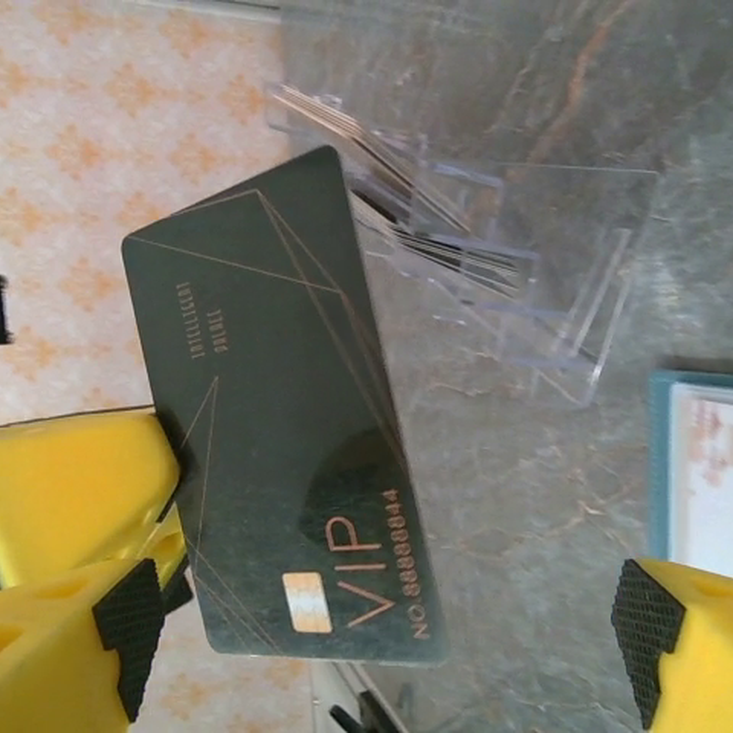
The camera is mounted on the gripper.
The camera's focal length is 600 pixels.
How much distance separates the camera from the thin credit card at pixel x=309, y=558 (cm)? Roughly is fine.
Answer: 11 centimeters
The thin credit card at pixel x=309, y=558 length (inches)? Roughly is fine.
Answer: 3 inches
